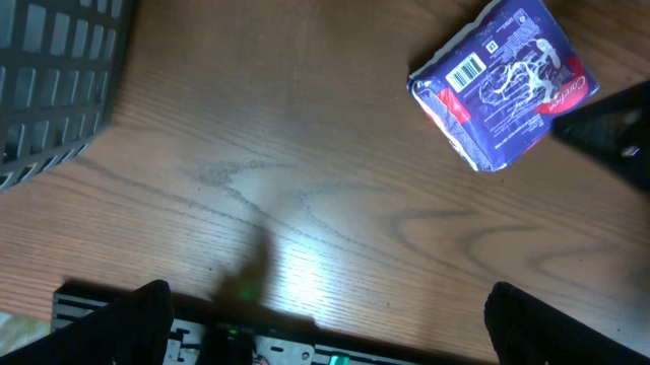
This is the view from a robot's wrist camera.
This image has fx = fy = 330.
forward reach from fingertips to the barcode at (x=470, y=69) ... 0.240 m
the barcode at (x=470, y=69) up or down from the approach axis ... Up
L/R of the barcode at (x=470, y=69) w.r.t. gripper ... Right
